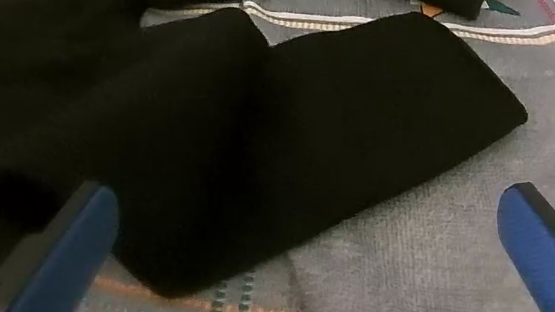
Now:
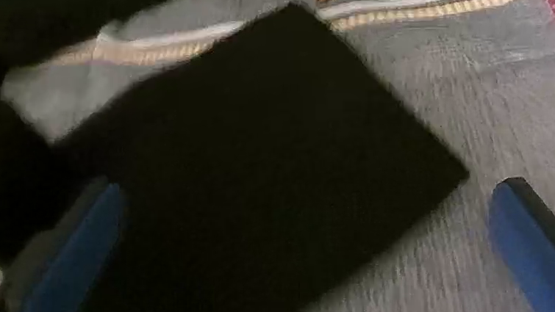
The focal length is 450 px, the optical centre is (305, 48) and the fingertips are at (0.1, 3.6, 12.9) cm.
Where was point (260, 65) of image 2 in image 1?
[399, 43]
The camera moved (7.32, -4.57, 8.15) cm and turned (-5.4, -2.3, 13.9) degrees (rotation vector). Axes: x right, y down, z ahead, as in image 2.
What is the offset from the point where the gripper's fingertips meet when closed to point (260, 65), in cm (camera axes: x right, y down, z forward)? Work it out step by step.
Same point in image 1: (399, 43)
Lens distortion: small
Corrected for the turn = (399, 43) rotated by (5.4, 2.3, -13.9) degrees = (409, -25)
Parallax in x = 409 - 260 = 149 px
Pixels from centre = 409 - 305 = 104 px
Depth = (focal length * move right - pixels from centre * move ahead) / parallax = (450 * 7.32 - 104 * 8.15) / 149 = (3294 - 847.6) / 149 = 2446.4 / 149 = 16.4 cm
Right of the camera = (x - centre x) * depth / focal length = (260 - 305) * 16.4 / 450 = -1.6 cm
Down from the camera = (y - centre y) * depth / focal length = (65 - 48) * 16.4 / 450 = 0.6 cm
From the fingertips = (right, down, depth) - fingertips = (-1.6, 0.6, 16.4) - (0.1, 3.6, 12.9) = (-1.7, -3.0, 3.5) cm
Between the fingers? no
